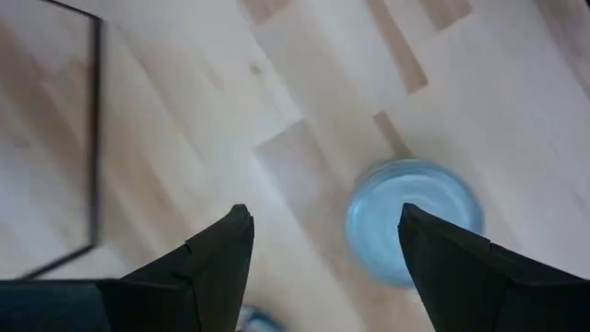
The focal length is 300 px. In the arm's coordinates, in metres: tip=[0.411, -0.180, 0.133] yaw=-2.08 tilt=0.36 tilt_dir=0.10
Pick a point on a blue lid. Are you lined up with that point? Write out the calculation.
Blue lid: pixel (407, 181)
Spot straight below the gripper: (345, 187)
Offset right in the picture ~ 0.038 m
Offset up in the picture ~ 0.008 m
Picture right, in the arm's axes = (cos(yaw), sin(yaw)) = (cos(-2.08), sin(-2.08)) = (-0.487, -0.873)
Picture up, in the arm's axes = (-sin(yaw), cos(yaw)) = (0.873, -0.487)
Move = offset right * picture right + offset up * picture up = 0.038 * (-0.487, -0.873) + 0.008 * (0.873, -0.487) = (-0.012, -0.037) m
New position = tip + move = (0.411, -0.180) + (-0.012, -0.037) = (0.399, -0.217) m
Length of the move = sqrt((-0.012)**2 + (-0.037)**2) = 0.039 m
Lined up (within 0.02 m)? 0.039 >= 0.02, so no
